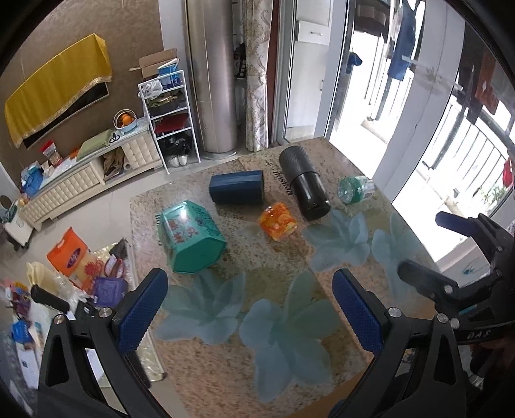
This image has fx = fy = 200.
How far from the camera would you say the small green bottle located at <356, 190> is?
a: 26.6 inches b: 16.1 inches c: 9.7 inches
b
To grasp the dark blue cup located at <237, 191>, what opening width is needed?
a: 1.4 inches b: 2.8 inches c: 5.6 inches d: 0.7 inches
b
Compare the depth of the dark blue cup located at <237, 191> and the green hexagonal tin located at <190, 236>. Which is farther?
a: the dark blue cup b: the green hexagonal tin
a
The tall black flask located at <304, 186> vs the granite table located at <225, 370>, which is nearer the lens?
a: the tall black flask b: the granite table
b
